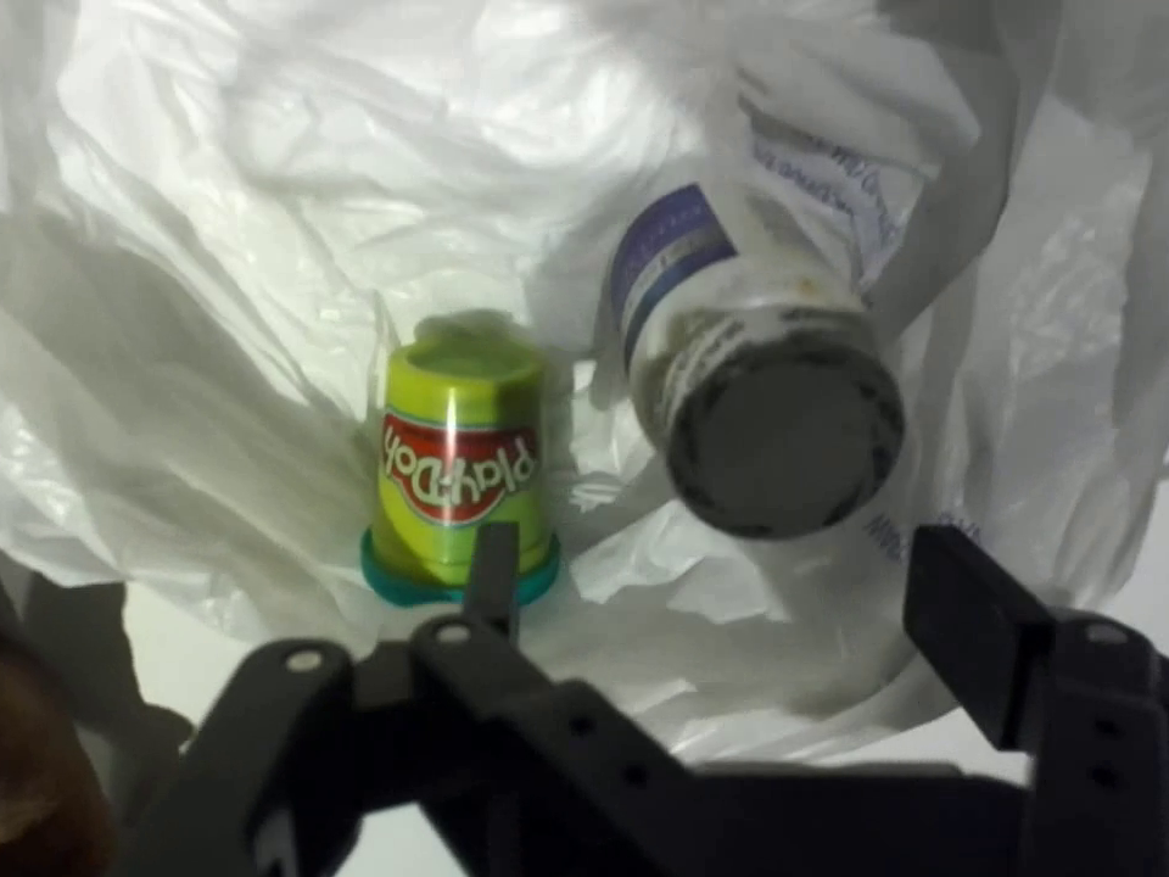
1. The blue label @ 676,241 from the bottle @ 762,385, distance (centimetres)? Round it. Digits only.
5
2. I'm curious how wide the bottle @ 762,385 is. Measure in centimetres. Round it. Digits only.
4
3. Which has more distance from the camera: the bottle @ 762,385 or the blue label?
blue label
